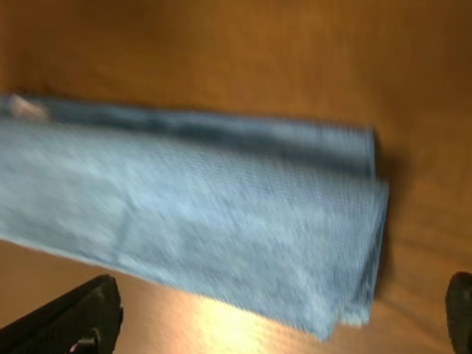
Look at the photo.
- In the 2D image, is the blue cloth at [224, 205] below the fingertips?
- No.
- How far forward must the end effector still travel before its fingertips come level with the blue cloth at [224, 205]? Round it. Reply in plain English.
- Approx. 0.10 metres.
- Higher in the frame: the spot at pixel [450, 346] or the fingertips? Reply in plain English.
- The fingertips are higher in the frame.
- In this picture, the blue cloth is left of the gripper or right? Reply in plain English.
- Confirmed: left.
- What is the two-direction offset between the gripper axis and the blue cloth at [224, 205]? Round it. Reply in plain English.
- Shift 0.03 metres to the left and 0.03 metres down.
